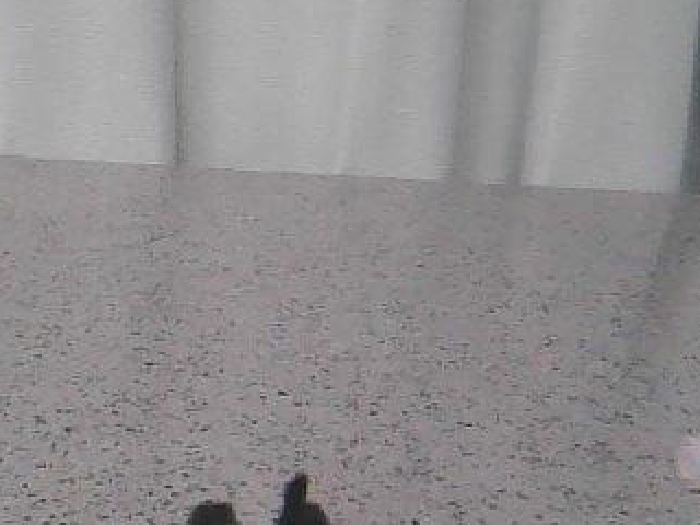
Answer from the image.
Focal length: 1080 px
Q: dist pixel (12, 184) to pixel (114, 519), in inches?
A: 12.0 inches
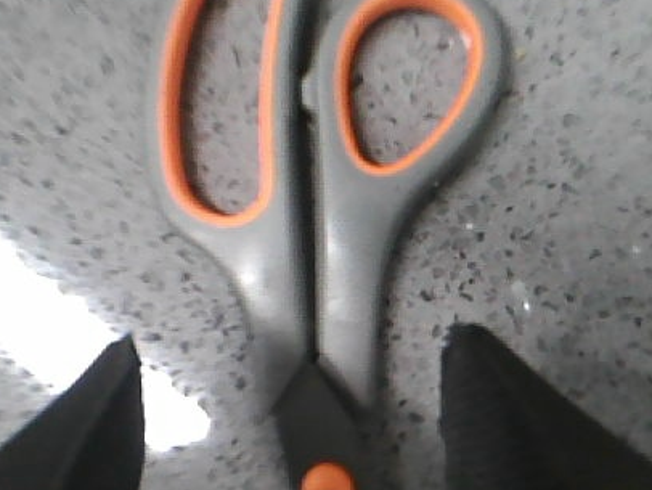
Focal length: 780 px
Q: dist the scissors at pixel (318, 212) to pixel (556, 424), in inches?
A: 3.4 inches
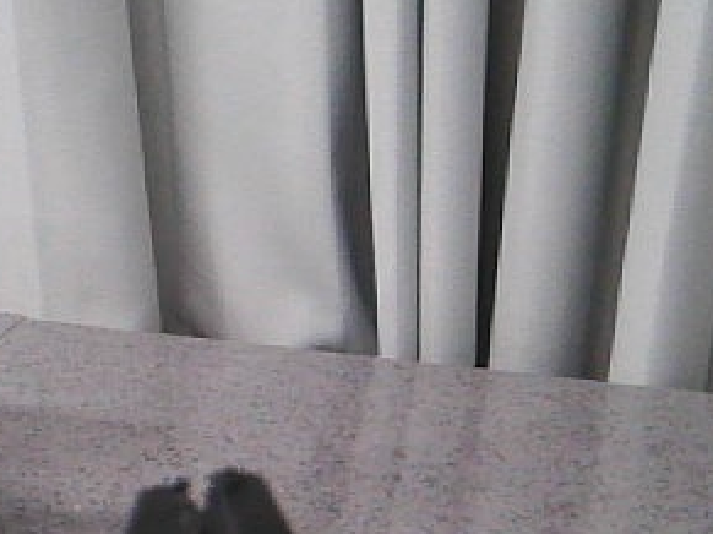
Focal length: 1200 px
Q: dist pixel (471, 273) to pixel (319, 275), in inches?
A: 3.2 inches
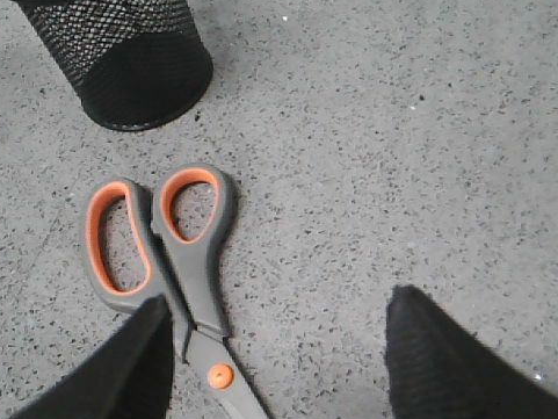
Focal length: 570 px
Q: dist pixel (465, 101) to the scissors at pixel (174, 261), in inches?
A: 6.7 inches
